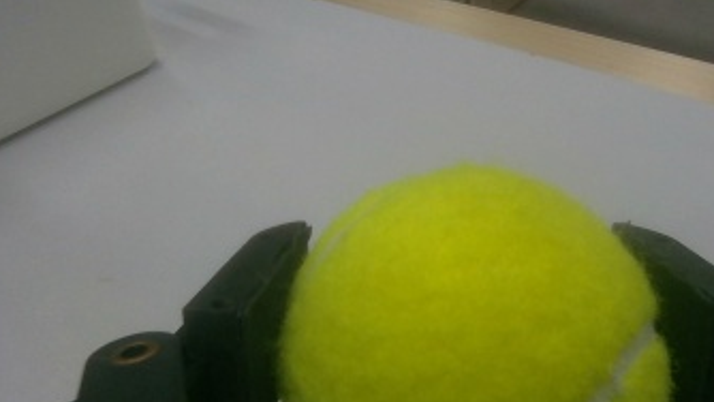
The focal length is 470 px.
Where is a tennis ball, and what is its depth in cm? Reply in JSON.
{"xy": [475, 362], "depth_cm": 6.3}
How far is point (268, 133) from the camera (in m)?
0.266
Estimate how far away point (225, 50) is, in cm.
33.3
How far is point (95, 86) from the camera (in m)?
0.288
